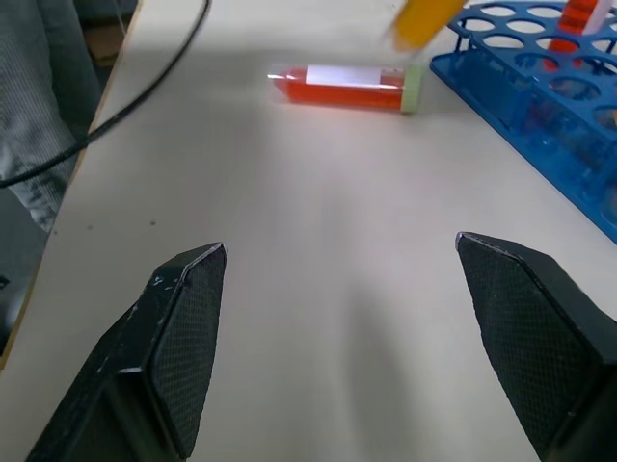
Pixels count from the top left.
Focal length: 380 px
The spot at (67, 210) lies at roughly 8.9 in from the camera.
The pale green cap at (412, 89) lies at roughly 10.7 in from the camera.
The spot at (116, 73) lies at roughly 13.0 in from the camera.
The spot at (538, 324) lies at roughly 2.6 in from the camera.
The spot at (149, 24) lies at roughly 15.8 in from the camera.
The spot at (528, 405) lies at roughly 2.8 in from the camera.
